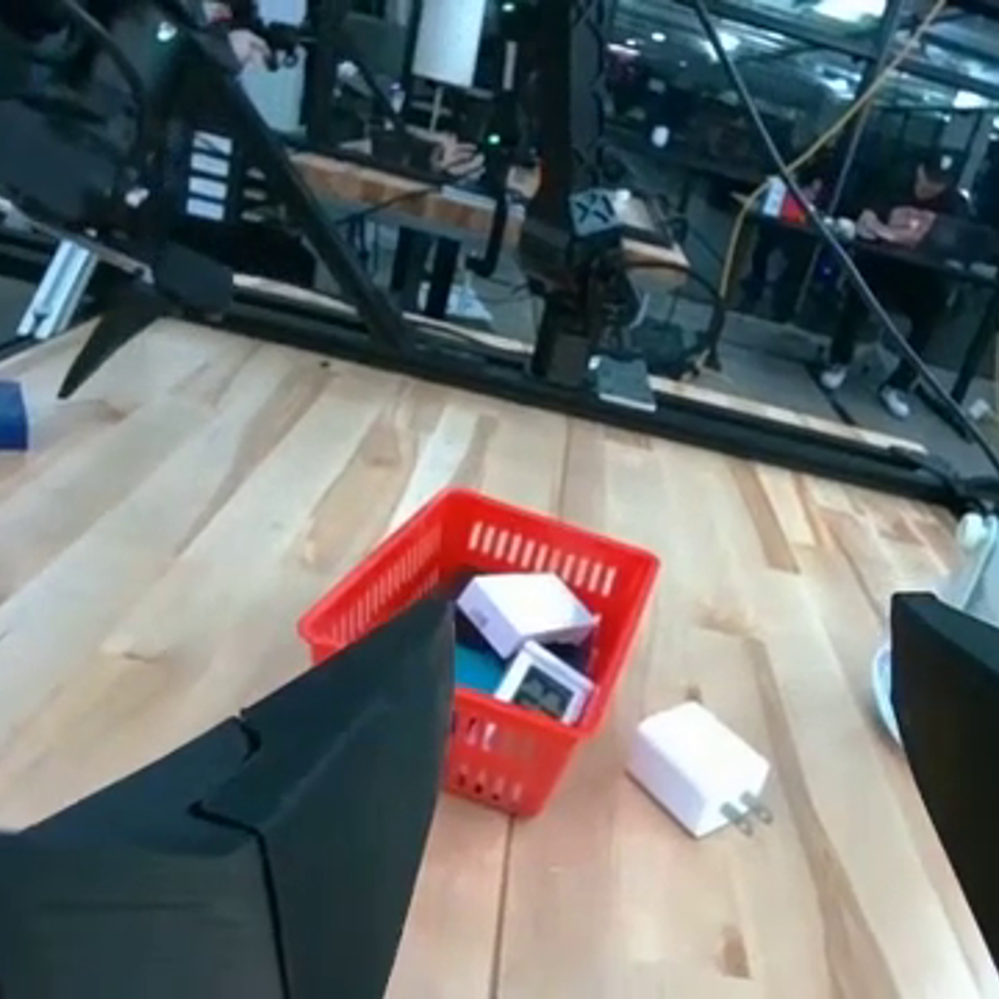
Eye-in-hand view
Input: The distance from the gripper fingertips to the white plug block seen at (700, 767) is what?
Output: 26.3 cm away.
